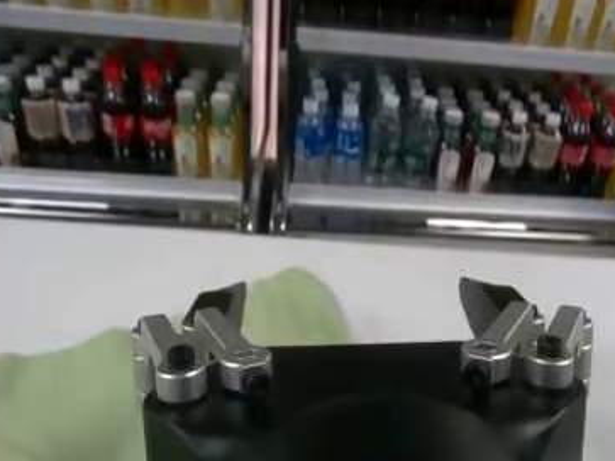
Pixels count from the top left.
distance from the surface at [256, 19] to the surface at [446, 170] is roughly 50.4 centimeters
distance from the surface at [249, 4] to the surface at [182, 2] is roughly 18.0 centimeters
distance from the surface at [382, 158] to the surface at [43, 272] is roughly 93.8 centimeters
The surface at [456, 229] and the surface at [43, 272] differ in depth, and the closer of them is the surface at [43, 272].
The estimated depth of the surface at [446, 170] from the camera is 118.1 centimeters.
